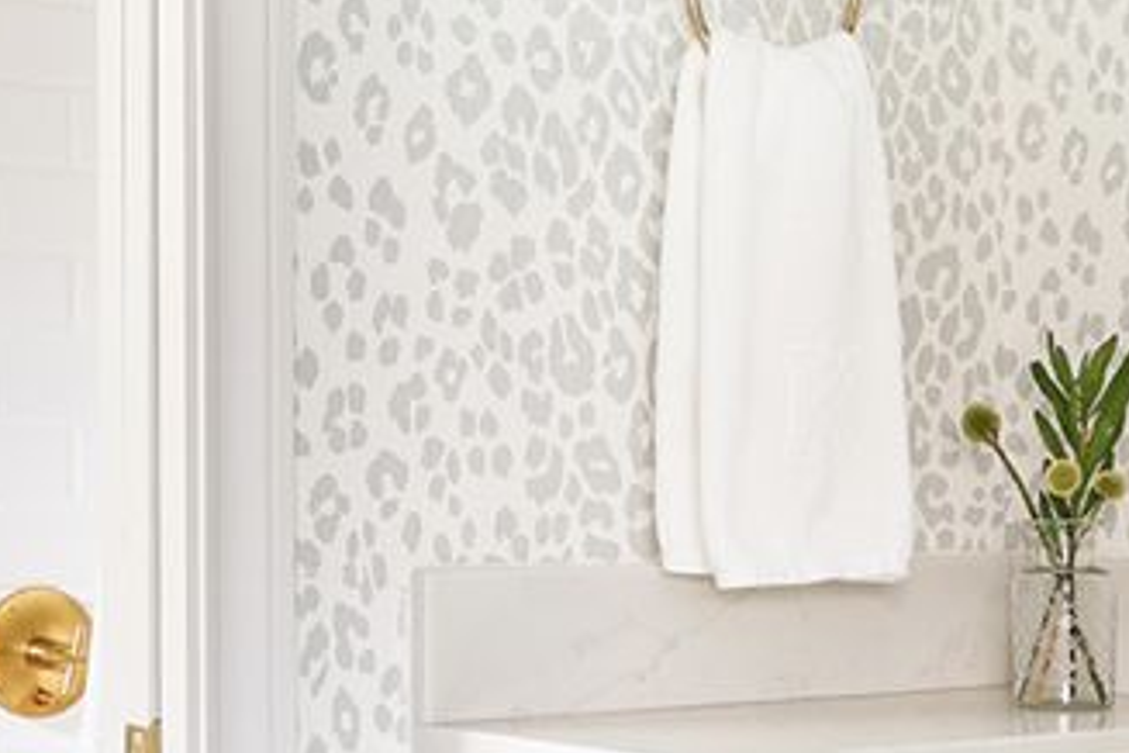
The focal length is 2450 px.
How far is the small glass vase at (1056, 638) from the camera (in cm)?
188.6
